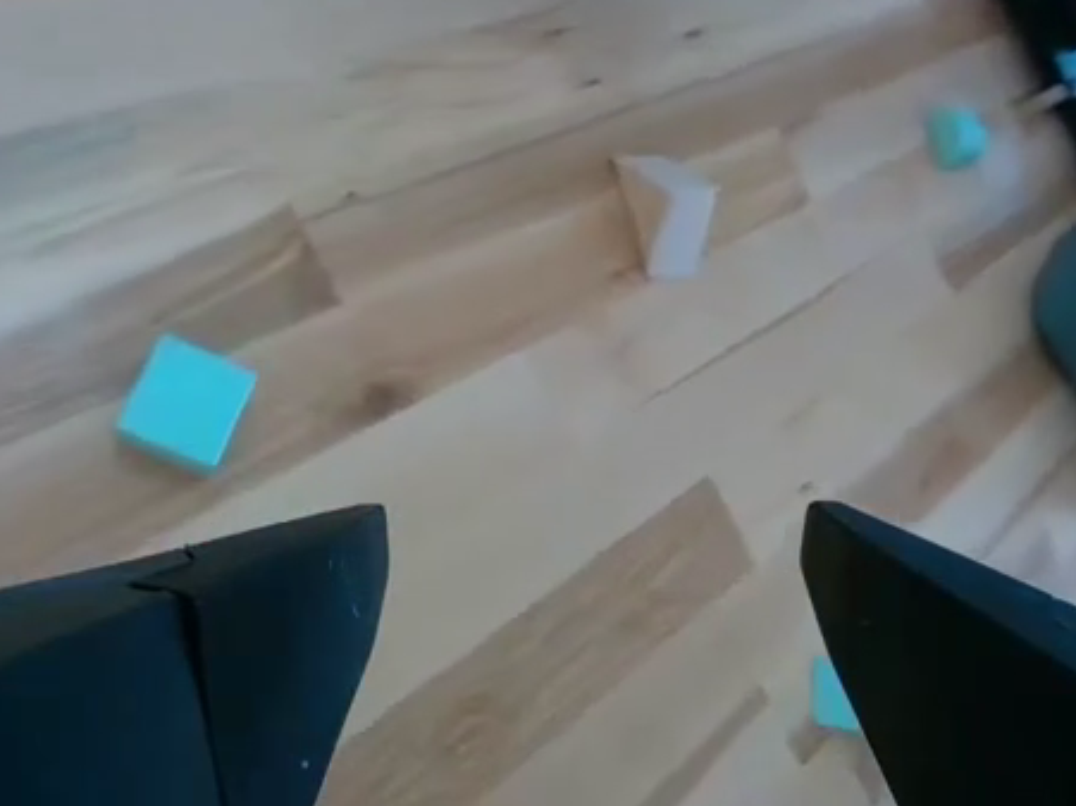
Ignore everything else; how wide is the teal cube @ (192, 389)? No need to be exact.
About 3 centimeters.

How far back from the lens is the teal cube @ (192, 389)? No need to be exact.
About 22 centimeters.

